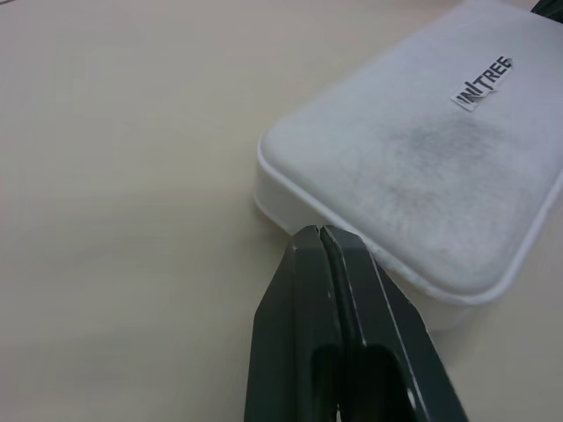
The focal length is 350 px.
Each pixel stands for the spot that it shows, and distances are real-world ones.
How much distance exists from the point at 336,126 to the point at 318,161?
18mm

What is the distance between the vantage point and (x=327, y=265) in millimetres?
71

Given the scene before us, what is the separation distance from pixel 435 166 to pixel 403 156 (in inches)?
0.42

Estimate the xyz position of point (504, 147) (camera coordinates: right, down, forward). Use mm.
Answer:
(78, -23, 120)

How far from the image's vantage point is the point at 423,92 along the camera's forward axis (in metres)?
0.13

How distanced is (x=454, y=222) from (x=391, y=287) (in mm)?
46

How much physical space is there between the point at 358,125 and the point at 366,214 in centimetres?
3.7

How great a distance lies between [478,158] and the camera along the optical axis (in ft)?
0.38

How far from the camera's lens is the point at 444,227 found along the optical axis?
0.10 m

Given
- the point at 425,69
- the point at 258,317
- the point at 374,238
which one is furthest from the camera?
the point at 425,69

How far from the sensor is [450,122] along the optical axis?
4.92 inches

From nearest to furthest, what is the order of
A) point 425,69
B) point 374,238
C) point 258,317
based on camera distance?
point 258,317 → point 374,238 → point 425,69

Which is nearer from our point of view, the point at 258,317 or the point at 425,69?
the point at 258,317

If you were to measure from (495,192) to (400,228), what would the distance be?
0.04 meters

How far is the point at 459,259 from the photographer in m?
0.09

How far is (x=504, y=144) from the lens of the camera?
4.75 inches

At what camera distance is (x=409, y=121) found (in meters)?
0.12

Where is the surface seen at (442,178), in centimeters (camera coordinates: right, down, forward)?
(5.1, -1.1, 10.9)

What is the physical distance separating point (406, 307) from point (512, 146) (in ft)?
0.30

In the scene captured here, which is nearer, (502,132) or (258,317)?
(258,317)

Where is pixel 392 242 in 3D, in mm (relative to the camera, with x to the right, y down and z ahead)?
(30, 8, 93)

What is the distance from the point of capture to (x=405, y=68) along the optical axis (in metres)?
0.14

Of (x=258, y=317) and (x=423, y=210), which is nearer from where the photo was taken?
(x=258, y=317)
